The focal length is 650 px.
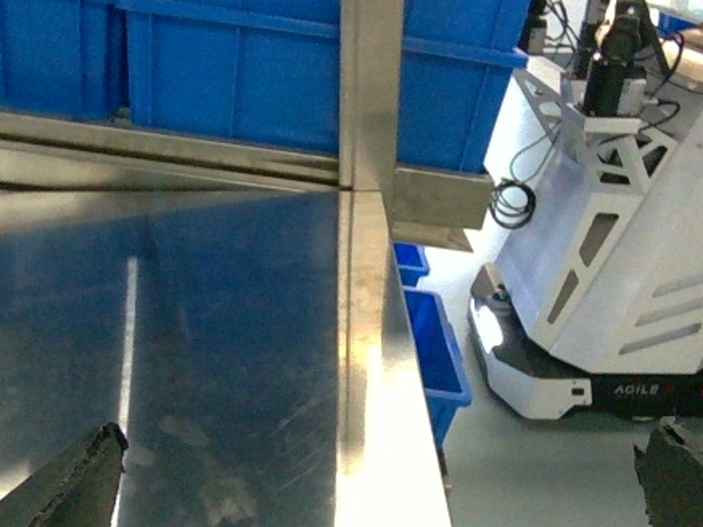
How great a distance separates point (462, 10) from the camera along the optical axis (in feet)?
2.463

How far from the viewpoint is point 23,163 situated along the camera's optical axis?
0.731 m

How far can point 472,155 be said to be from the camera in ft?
2.720

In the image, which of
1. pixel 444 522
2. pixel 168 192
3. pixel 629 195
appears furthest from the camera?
pixel 629 195

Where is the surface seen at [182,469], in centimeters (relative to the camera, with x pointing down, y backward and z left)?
(12.0, -36.3, 9.8)

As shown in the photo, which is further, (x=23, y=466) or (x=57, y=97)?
(x=57, y=97)

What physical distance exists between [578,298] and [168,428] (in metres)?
1.277

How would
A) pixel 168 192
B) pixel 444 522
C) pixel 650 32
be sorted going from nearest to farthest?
pixel 444 522 → pixel 168 192 → pixel 650 32

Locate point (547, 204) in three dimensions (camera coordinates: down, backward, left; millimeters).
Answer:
(-142, -1602, -475)

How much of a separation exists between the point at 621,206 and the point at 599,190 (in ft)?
0.210

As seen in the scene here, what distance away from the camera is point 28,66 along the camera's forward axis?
0.812 m

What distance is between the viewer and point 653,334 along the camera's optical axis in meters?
1.465

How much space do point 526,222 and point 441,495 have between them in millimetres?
1419

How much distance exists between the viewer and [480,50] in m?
0.765

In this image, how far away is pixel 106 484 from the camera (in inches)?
3.60

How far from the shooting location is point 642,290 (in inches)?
56.12

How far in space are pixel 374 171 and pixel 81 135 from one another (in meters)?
0.351

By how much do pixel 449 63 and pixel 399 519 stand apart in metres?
0.582

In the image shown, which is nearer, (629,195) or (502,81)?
(502,81)

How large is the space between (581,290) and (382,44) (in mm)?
993

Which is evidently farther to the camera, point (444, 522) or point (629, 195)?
point (629, 195)

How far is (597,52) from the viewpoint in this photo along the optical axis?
113.9 cm

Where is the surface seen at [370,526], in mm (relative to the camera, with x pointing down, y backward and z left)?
(139, -333, -10)
